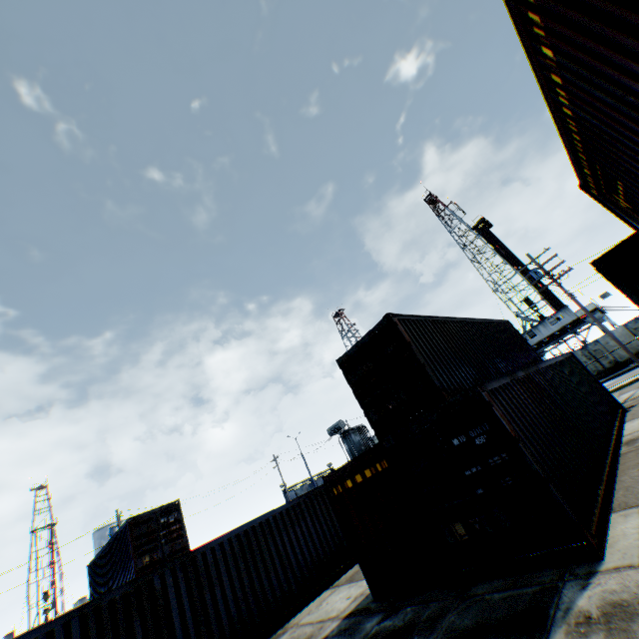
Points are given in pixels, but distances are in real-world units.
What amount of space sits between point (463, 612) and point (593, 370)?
3698 centimetres

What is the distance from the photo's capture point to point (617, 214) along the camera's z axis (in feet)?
24.8

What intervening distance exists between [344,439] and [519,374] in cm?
2274

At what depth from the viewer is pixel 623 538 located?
505 cm

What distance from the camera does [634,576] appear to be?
13.6 ft

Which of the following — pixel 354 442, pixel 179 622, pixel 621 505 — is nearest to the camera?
pixel 621 505

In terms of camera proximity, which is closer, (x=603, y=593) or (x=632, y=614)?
(x=632, y=614)

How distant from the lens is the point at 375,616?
699 cm

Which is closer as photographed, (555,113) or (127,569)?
(555,113)

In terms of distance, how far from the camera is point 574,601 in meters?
4.29

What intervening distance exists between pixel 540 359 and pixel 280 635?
16310 mm

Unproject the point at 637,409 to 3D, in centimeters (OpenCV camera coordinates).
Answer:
(1241, 353, 1247)

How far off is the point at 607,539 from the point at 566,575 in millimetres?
1048

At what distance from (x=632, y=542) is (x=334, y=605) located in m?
7.63

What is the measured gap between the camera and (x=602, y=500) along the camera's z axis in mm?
6312

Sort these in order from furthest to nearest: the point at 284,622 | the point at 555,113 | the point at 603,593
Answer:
the point at 284,622, the point at 555,113, the point at 603,593

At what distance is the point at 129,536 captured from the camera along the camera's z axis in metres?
16.0

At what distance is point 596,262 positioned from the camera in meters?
15.3

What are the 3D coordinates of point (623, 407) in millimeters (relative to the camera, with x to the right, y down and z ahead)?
(13426, 3902, 14109)

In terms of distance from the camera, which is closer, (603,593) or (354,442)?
(603,593)

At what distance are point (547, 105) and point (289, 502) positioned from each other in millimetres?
13560

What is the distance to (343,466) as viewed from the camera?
853cm

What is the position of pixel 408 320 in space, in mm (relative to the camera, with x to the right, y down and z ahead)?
(2814, 47, 10062)
